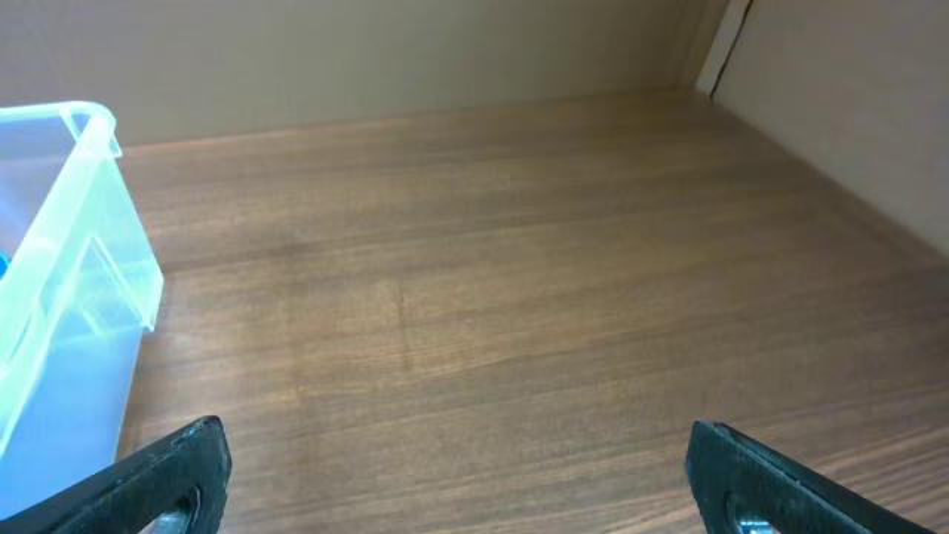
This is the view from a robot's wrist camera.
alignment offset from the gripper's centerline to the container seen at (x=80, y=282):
left: 8.5 in / down: 1.9 in
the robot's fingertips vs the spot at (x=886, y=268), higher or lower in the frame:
lower
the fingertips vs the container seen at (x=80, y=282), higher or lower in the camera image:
lower
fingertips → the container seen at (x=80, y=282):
10.8 in
